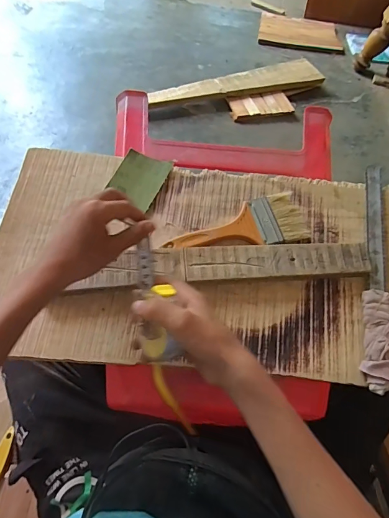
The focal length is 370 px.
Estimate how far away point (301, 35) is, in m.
1.45
